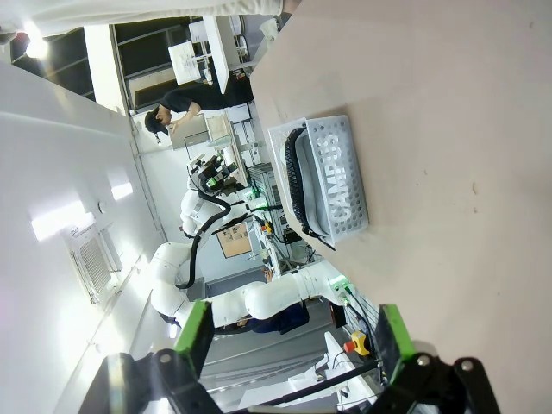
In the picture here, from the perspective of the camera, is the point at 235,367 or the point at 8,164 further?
the point at 235,367

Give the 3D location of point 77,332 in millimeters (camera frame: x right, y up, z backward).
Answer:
(-1599, -960, -2023)

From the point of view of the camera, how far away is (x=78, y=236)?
100.01 inches

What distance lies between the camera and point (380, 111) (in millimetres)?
376

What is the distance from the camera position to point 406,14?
255 millimetres

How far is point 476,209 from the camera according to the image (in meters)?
0.259

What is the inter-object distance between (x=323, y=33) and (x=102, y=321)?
2952mm

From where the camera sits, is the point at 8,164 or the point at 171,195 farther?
the point at 171,195

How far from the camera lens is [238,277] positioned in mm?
5092

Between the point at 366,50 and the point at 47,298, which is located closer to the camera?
the point at 366,50

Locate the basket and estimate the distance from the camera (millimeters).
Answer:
(347, 138), 475 millimeters

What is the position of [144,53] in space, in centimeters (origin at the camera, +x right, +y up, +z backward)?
(-248.9, 300.2, -500.7)

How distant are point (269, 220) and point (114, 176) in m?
2.660

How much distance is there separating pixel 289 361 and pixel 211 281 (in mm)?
2474

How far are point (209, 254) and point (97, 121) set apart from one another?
8.944 ft

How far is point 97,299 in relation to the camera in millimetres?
2492

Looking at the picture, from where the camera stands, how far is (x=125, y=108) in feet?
16.160

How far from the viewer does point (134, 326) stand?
311.1cm
